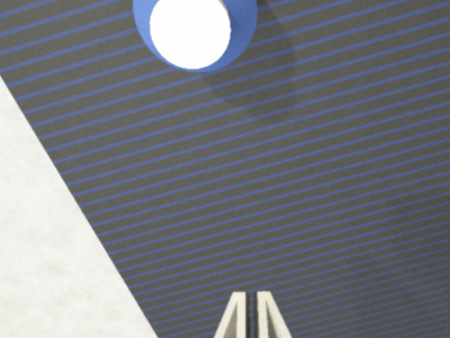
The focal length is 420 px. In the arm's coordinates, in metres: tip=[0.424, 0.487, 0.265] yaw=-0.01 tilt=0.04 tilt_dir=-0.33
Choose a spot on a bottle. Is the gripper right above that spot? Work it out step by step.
Bottle: pixel (195, 9)
Where the gripper would land: (232, 52)
Gap right in the picture ≈ -0.014 m
Gap up in the picture ≈ 0.048 m
Picture right, in the arm's axes = (cos(yaw), sin(yaw)) = (cos(-0.01), sin(-0.01)) = (1.000, -0.010)
Picture up, in the arm's axes = (-sin(yaw), cos(yaw)) = (0.010, 1.000)
Move = gap right * picture right + gap up * picture up = -0.014 * (1.000, -0.010) + 0.048 * (0.010, 1.000) = (-0.014, 0.048) m
Goal = tip + move = (0.424, 0.487) + (-0.014, 0.048) = (0.410, 0.535) m
Length of the move = sqrt((-0.014)^2 + 0.048^2) = 0.050 m
Lined up (within 0.02 m)? 0.050 >= 0.02, so no
